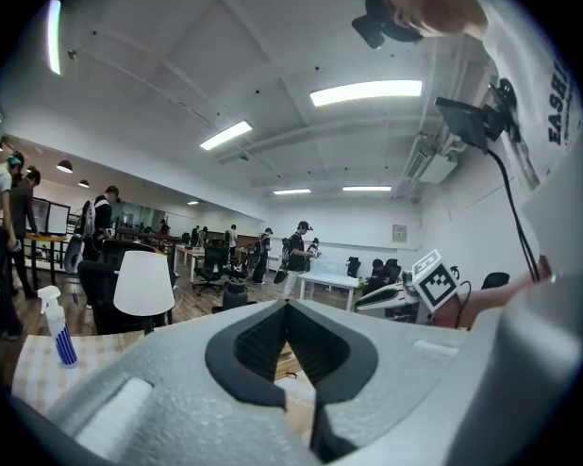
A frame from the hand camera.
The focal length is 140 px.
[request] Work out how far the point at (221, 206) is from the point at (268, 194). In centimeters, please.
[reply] ~222.9 centimeters
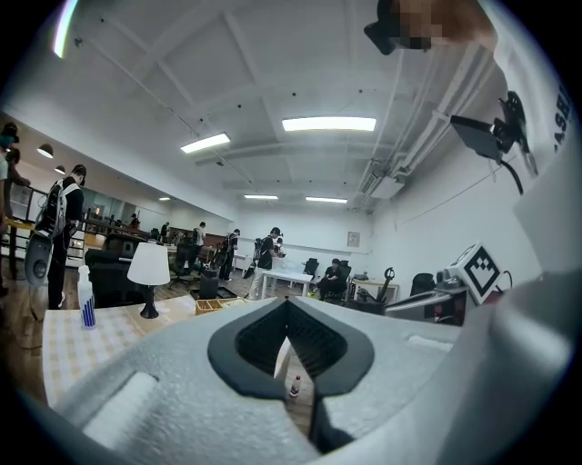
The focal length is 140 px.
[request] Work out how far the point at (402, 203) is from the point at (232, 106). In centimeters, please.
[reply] ~426.4 centimeters
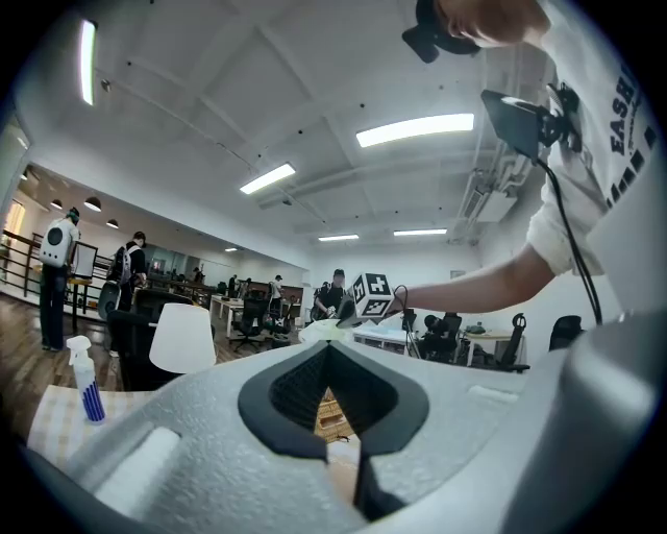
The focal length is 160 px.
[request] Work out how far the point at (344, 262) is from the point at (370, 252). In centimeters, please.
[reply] ~94.0 centimeters
